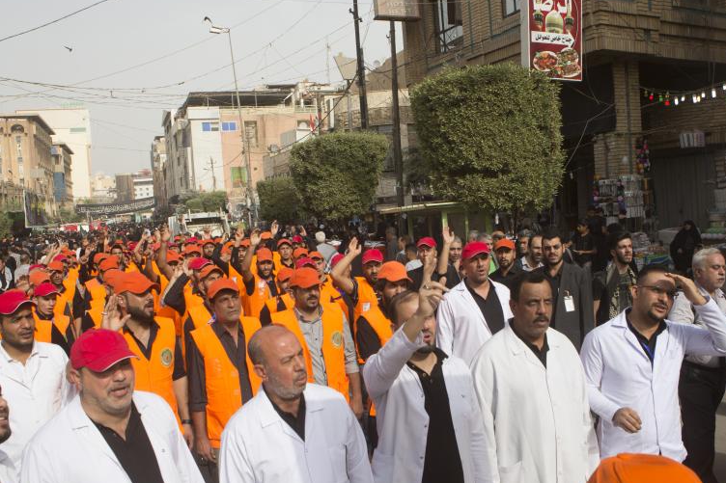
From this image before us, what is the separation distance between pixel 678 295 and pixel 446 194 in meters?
9.73

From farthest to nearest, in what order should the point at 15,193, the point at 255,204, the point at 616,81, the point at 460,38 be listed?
the point at 15,193 → the point at 255,204 → the point at 460,38 → the point at 616,81

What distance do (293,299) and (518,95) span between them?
371 inches

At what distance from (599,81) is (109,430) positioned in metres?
17.4

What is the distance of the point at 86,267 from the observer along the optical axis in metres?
14.2

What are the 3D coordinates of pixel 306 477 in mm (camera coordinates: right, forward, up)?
(-254, 3074, -1066)

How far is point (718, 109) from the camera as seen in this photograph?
740 inches

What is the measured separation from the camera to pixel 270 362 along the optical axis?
3.12m

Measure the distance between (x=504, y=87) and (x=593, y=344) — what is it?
1063cm

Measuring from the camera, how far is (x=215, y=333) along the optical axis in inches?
201

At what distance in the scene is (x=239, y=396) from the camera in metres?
4.99

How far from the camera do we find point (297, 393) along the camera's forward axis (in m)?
3.13

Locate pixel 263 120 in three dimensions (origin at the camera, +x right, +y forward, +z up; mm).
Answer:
(-11583, 78554, 14015)

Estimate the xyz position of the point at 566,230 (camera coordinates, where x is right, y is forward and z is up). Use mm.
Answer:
(6467, 21429, 339)

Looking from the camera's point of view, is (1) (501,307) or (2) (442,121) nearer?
(1) (501,307)

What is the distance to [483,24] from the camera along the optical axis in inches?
797

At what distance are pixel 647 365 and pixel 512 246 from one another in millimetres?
4009

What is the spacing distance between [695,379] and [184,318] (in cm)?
449

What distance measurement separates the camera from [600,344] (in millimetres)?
4116

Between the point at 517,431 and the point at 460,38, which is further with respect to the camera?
the point at 460,38

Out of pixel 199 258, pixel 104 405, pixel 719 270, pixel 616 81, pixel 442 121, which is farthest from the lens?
pixel 616 81

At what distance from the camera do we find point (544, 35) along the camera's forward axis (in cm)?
1528

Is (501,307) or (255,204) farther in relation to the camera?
(255,204)
